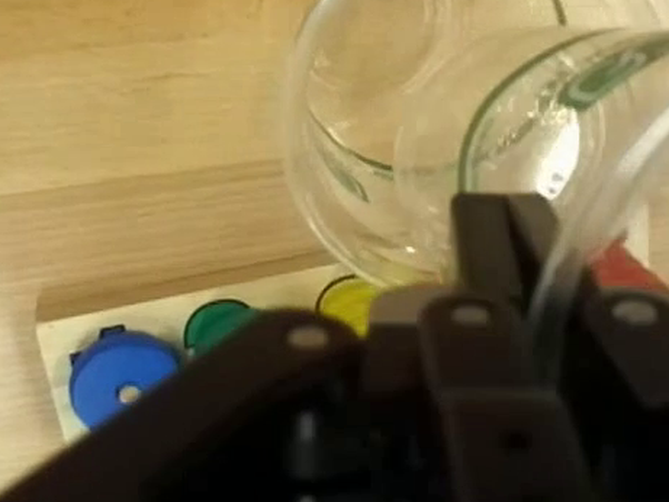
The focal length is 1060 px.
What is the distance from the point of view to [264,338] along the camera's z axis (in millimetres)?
120

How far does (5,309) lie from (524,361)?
266 millimetres

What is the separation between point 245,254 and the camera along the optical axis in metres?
0.360

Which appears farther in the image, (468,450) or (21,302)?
(21,302)

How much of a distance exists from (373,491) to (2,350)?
25.8cm

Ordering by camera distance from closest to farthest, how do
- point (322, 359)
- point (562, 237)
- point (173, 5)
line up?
point (322, 359) < point (562, 237) < point (173, 5)

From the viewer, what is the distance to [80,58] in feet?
1.052

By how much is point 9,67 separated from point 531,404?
254mm

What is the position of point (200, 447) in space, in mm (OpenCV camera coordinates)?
(-13, 19, 101)

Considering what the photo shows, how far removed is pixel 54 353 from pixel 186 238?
5.7 centimetres

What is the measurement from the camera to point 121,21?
1.045 feet

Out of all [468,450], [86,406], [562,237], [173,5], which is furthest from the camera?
[86,406]

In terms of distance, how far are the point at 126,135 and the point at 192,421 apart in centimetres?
24.1

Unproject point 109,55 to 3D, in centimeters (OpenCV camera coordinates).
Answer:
(-6.8, -5.9, 32.2)

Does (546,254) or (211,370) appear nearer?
(211,370)

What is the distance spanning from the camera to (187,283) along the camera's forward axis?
36.0 centimetres

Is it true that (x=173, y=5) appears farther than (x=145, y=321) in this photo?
No

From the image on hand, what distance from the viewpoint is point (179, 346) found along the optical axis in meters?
0.358

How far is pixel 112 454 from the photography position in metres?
0.100

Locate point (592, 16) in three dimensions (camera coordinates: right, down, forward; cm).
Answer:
(8.5, -7.8, 35.2)

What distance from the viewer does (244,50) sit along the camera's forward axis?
0.331 m

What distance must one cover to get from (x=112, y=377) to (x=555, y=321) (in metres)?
0.229

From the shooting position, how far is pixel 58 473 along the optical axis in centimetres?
9.8
